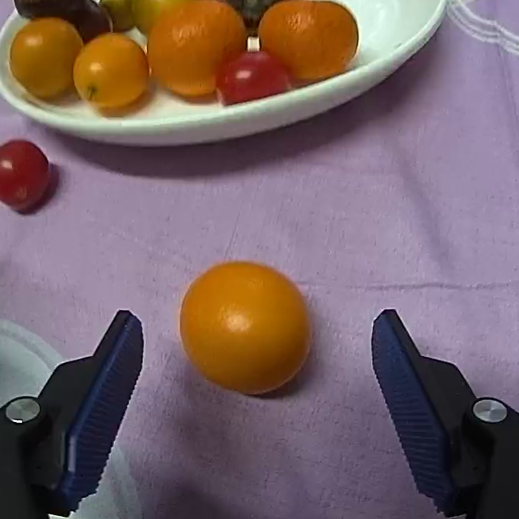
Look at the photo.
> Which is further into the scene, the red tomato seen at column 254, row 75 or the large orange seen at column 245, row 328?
the red tomato
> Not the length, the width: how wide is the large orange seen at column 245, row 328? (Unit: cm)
3.5 cm
